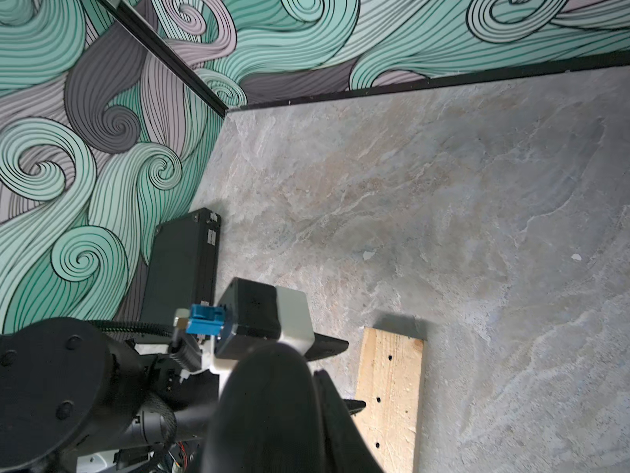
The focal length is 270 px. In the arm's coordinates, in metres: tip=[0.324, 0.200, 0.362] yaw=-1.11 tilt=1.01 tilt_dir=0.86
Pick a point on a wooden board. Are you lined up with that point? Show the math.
Wooden board: pixel (391, 352)
Where the gripper would land, going straight down: (407, 372)
Error right in the image ~ -0.015 m
Error up in the image ~ 0.023 m
Image right, in the arm's axes = (cos(yaw), sin(yaw)) = (cos(-1.11), sin(-1.11)) = (0.445, -0.896)
Image up, in the arm's axes = (-sin(yaw), cos(yaw)) = (0.896, 0.445)
Move = error right * image right + error up * image up = -0.015 * (0.445, -0.896) + 0.023 * (0.896, 0.445) = (0.014, 0.024) m
New position = tip + move = (0.324, 0.200) + (0.014, 0.024) = (0.338, 0.224) m
Distance to move = sqrt(0.014**2 + 0.024**2) = 0.028 m
Lined up (within 0.02 m)? 0.028 >= 0.02, so no
